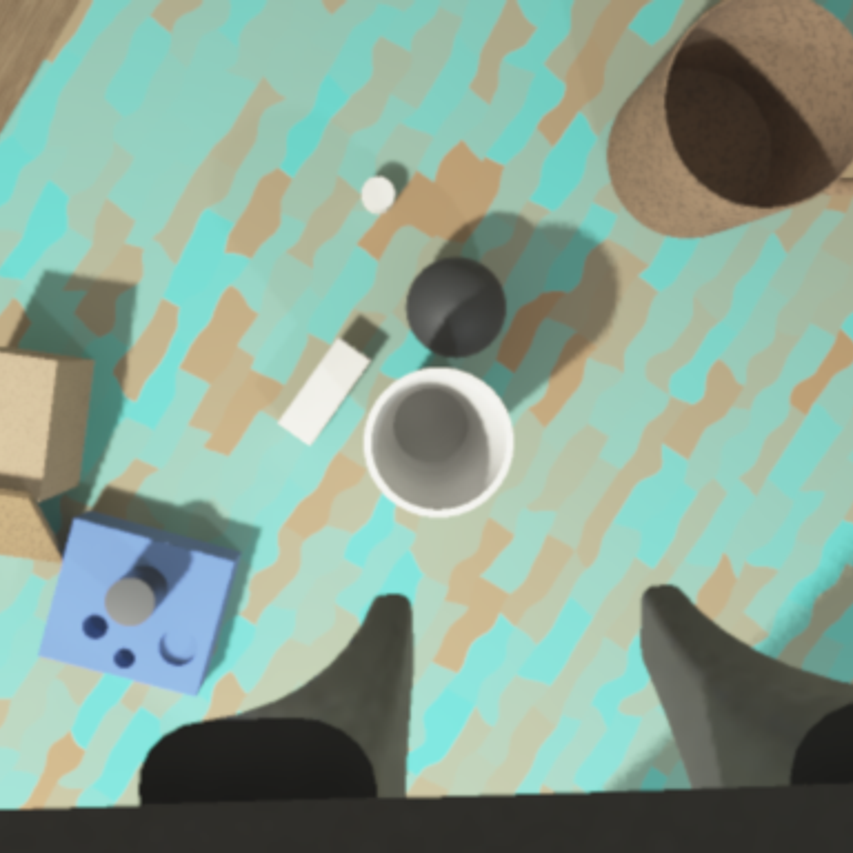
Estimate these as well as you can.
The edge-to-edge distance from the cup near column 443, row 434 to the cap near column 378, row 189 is 0.100 meters.
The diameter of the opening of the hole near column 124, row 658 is 0.012 meters.
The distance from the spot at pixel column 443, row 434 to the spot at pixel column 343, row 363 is 0.074 meters.
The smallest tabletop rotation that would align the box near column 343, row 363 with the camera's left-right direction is 55 deg.
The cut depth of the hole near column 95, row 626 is 0.016 meters.
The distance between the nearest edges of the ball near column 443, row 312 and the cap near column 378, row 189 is 0.042 meters.
